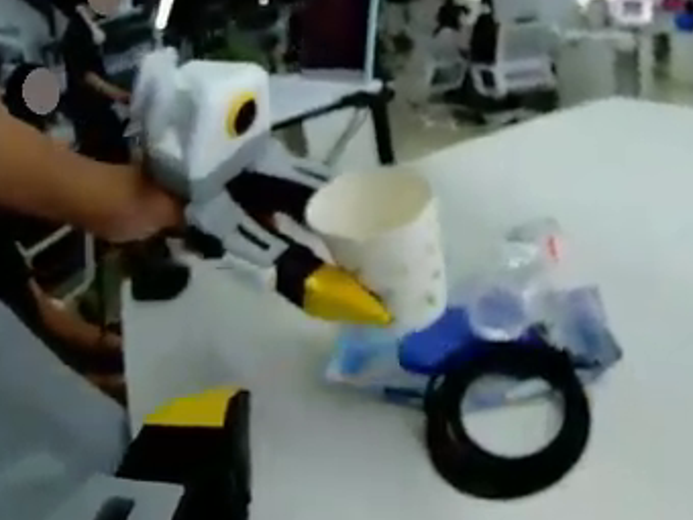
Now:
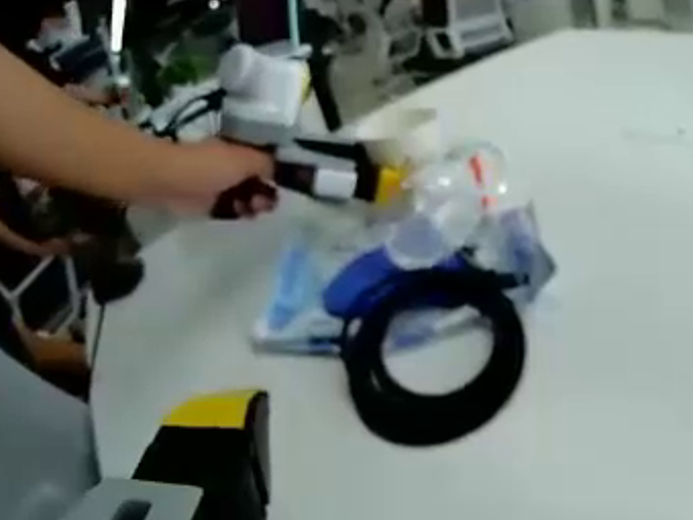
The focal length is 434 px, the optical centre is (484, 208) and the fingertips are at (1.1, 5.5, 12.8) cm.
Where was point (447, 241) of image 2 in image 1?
[525, 319]
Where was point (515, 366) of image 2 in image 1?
[580, 439]
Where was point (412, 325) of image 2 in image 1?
[489, 389]
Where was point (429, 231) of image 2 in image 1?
[509, 307]
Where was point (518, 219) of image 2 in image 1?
[585, 300]
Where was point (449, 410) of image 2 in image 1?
[518, 472]
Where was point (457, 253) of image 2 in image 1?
[532, 330]
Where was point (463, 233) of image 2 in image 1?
[539, 312]
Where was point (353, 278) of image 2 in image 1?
[434, 337]
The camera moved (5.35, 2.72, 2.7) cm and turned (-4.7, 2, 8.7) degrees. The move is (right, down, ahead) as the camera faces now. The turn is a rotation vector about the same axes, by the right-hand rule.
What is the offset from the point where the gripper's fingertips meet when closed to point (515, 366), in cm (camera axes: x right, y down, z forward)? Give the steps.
In image 1: (580, 439)
Lens distortion: too large to triangulate
Depth: about 21.5 cm
Right of the camera: about 1.6 cm
Down from the camera: about 8.2 cm
From the fingertips = (right, down, depth) - fingertips = (1.6, 8.2, 21.5) - (1.1, 5.5, 12.8) = (0.5, 2.7, 8.7) cm
Between the fingers? no
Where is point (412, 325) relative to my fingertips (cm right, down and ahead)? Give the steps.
In image 1: (489, 389)
Lens distortion: small
With the camera's turn undone = (489, 389) rotated by (4.7, -2, -8.7) degrees = (498, 347)
Shift in x = 498 - 412 = 86 px
Pixels from centre = 498 - 484 = 14 px
Depth = (focal length * move right - pixels from centre * move ahead) / shift = (434 * 5.35 - 14 * 2.7) / 86 = (2321.9 - 37.8) / 86 = 2284.1 / 86 = 26.6 cm
Right of the camera: about -4.5 cm
Down from the camera: about 7.4 cm
From the fingertips = (right, down, depth) - fingertips = (-4.5, 7.4, 26.6) - (1.1, 5.5, 12.8) = (-5.6, 1.9, 13.8) cm
Between the fingers? no
